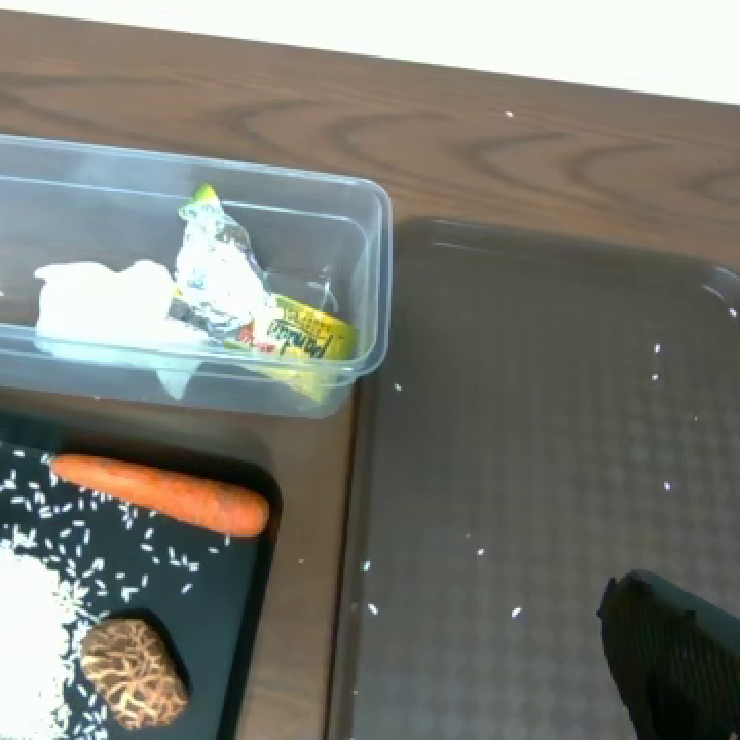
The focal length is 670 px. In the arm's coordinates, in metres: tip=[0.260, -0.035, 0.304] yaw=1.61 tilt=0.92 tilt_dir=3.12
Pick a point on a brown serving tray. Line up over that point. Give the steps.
Brown serving tray: pixel (578, 453)
Going straight down, the gripper lands at: (239, 676)
Offset right in the picture: about 0.219 m
Offset up in the picture: about 0.139 m
Picture right, in the arm's axes = (cos(yaw), sin(yaw)) = (cos(1.61), sin(1.61)) = (-0.039, 0.999)
Picture up, in the arm's axes = (-sin(yaw), cos(yaw)) = (-0.999, -0.039)
Move = offset right * picture right + offset up * picture up = 0.219 * (-0.039, 0.999) + 0.139 * (-0.999, -0.039) = (-0.147, 0.213) m
New position = tip + move = (0.260, -0.035) + (-0.147, 0.213) = (0.113, 0.178) m
Distance to move = sqrt((-0.147)^2 + 0.213^2) = 0.259 m
Already lined up (within 0.02 m)? 0.259 >= 0.02, so no
